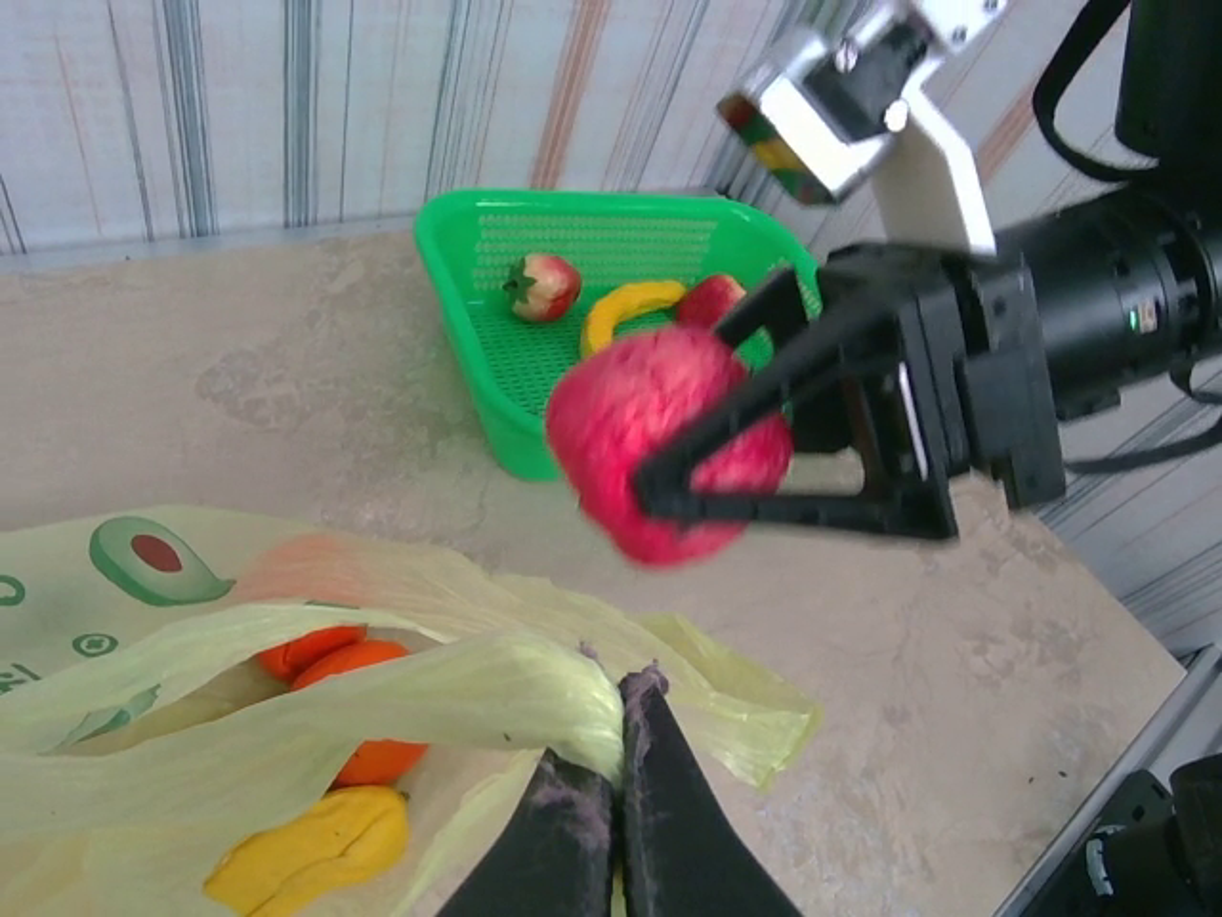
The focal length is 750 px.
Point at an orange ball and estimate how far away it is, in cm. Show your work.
Pixel: (294, 658)
Endpoints: (266, 670), (366, 631)
Span in the image = √((366 - 266)² + (670 - 631)²) = 107 px
Real span ≈ 5.5 cm
Depth = focal length · real span / span in the image = 750 · 5.5 / 107 = 38.6 cm
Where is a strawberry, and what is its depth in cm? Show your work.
Pixel: (545, 285)
Endpoints: (516, 313), (567, 262)
Span in the image = √((567 - 516)² + (313 - 262)²) = 72 px
Real span ≈ 6.2 cm
Depth = focal length · real span / span in the image = 750 · 6.2 / 72 = 64.6 cm
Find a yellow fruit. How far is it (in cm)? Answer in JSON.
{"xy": [350, 839], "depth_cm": 32.3}
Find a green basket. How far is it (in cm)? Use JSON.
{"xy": [617, 237], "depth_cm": 68.4}
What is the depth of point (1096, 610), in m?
0.677
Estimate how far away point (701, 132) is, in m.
0.897
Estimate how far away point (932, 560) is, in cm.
64.7
